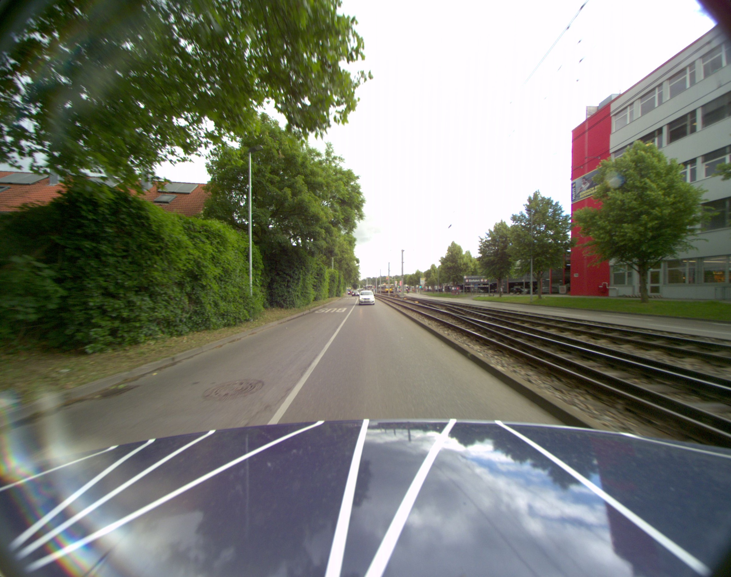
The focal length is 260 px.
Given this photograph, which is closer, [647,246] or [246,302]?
[246,302]

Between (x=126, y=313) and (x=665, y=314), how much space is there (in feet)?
89.3

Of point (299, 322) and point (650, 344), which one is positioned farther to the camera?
point (299, 322)

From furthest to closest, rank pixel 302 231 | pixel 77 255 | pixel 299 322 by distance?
pixel 302 231 → pixel 299 322 → pixel 77 255

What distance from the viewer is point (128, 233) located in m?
6.07

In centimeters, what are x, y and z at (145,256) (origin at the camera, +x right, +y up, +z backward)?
(-560, 88, -649)

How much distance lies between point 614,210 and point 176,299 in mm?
28377

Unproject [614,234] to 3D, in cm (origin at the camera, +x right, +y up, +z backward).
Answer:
(1889, 432, -1956)

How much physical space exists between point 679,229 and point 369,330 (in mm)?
23448

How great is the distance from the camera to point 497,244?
38.7m

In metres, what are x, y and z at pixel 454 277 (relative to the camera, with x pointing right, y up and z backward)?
(20.11, 3.15, -58.93)

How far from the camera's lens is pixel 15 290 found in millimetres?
4774

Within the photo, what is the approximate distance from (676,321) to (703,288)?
13.9 metres

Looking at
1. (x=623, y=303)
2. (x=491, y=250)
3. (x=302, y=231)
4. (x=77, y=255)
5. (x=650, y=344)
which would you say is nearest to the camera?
(x=77, y=255)

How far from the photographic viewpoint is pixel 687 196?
1775 centimetres

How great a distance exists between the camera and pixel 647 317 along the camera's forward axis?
1669cm

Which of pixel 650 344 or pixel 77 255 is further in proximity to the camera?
pixel 650 344

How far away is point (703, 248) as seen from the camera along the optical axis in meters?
21.6

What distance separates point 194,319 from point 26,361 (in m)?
3.28

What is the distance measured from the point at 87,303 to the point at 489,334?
34.8 feet

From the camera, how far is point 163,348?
6854 millimetres

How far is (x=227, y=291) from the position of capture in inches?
383

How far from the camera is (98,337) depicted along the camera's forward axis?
5.84 m
